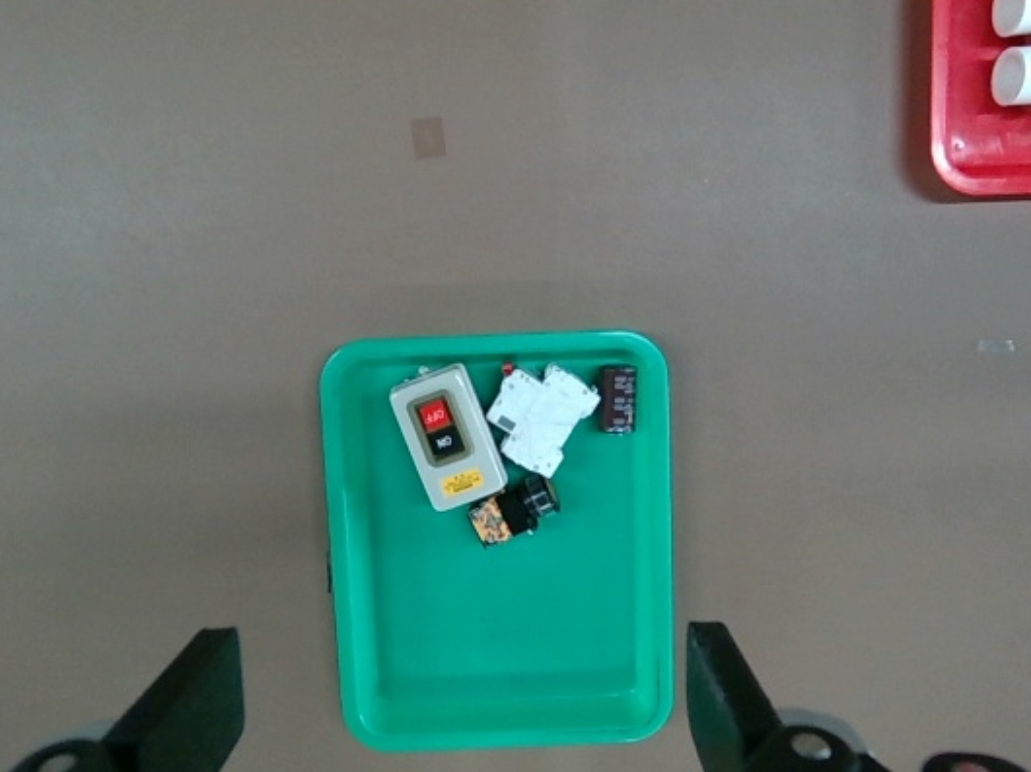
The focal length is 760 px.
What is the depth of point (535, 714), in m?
0.614
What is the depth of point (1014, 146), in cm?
57.6
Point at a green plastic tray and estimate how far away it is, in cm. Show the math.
Location: (533, 638)
Edge pixels: (492, 335), (509, 745)
Size in the image = sqrt((509 - 492)^2 + (745 - 335)^2) = 410 px
Physical size ≈ 33.2 cm
Depth = focal length * physical size / size in the image = 760 * 33.2 / 410 = 61.5 cm
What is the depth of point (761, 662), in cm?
62.7
